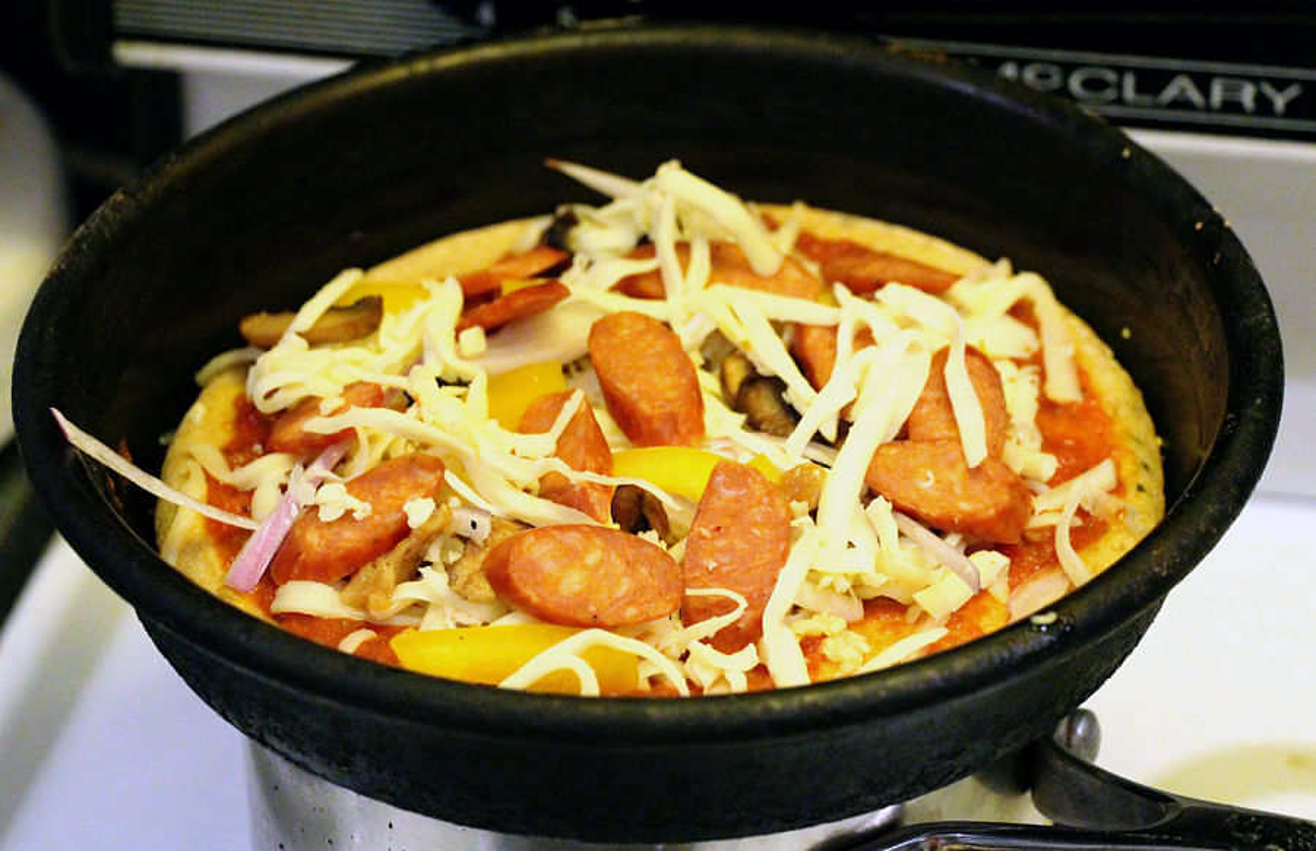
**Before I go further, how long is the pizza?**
213 millimeters

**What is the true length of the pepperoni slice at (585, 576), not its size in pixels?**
39 millimeters

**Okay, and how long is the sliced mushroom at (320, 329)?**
33 millimeters

